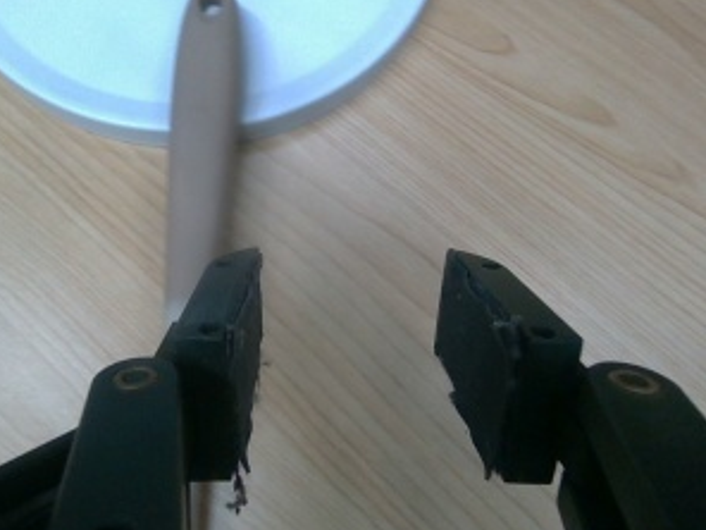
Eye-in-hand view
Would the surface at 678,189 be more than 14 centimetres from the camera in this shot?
yes
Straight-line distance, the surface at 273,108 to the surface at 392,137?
~4.9 centimetres
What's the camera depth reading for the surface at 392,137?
~20.8 centimetres
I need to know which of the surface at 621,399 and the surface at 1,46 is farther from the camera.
the surface at 1,46
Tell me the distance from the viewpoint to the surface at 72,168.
~18.7 centimetres
